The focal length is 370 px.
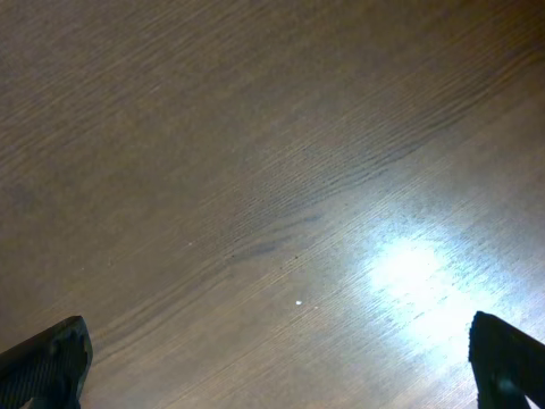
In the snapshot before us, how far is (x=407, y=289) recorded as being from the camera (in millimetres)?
373

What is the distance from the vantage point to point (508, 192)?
37.7 cm

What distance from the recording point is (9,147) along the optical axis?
28.1 centimetres

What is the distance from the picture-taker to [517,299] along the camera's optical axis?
403 mm

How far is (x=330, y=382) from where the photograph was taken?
0.37 m

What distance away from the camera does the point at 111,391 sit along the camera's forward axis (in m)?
0.33

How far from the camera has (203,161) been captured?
0.31 m

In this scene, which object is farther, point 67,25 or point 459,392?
point 459,392

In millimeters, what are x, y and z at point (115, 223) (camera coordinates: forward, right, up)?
(306, -132, -16)

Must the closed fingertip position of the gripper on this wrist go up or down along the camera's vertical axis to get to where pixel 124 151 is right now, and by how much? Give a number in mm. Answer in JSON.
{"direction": "up", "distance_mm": 78}

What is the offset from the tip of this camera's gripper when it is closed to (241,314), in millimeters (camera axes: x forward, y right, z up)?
(247, -27, -67)

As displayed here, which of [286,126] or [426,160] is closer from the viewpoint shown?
[286,126]

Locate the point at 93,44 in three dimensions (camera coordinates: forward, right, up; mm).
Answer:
(281, -138, 123)

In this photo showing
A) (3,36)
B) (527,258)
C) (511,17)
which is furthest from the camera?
(527,258)

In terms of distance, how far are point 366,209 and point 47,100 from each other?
28.5 cm

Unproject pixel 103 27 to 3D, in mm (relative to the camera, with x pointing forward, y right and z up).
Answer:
(280, -130, 136)

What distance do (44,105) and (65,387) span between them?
0.27 m

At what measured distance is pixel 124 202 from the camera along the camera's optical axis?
0.30 metres

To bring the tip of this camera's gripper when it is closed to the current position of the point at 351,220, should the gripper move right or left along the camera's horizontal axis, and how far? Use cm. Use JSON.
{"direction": "right", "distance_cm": 7.6}

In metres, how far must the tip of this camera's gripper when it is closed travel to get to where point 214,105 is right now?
0.25

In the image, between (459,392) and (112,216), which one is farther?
(459,392)

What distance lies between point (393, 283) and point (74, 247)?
29.6 centimetres

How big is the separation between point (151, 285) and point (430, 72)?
0.32 meters

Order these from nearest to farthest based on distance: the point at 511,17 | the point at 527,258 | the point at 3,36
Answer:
1. the point at 3,36
2. the point at 511,17
3. the point at 527,258

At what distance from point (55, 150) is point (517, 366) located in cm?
31.7

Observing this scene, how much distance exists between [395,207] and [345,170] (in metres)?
0.06

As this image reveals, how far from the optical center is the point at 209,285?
1.088 ft
